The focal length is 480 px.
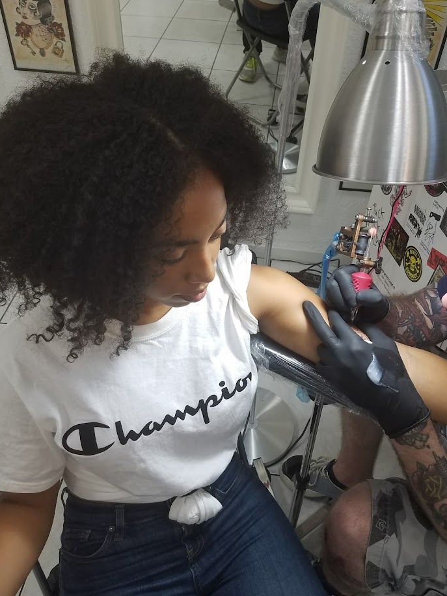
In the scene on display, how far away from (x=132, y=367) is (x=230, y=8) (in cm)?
356

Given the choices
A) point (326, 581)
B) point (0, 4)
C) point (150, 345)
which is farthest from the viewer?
point (0, 4)

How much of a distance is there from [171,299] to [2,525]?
0.46 meters

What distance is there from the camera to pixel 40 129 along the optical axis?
582 millimetres

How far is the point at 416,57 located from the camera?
2.17ft

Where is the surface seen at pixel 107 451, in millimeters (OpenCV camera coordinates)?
(-181, 240, 772)

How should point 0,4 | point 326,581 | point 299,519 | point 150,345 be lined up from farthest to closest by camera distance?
point 0,4 → point 299,519 → point 326,581 → point 150,345

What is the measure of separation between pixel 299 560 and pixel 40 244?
74cm

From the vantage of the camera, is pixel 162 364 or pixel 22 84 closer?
pixel 162 364

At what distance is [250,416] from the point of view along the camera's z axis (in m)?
1.51

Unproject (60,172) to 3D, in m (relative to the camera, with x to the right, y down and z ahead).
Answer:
(-0.19, -0.15, 0.56)

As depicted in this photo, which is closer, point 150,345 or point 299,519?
point 150,345

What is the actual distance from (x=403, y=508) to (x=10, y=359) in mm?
756

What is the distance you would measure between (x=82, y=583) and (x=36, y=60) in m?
1.73

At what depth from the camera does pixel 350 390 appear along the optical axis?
815mm

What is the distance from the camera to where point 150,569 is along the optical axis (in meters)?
0.87

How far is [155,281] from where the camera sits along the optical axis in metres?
0.68

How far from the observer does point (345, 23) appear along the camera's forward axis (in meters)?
1.44

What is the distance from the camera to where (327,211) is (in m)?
1.94

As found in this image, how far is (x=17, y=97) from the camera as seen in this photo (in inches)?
27.5

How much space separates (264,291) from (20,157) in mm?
462

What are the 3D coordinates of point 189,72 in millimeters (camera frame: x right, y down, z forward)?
(-49, -329, 692)

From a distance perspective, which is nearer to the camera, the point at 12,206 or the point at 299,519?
the point at 12,206
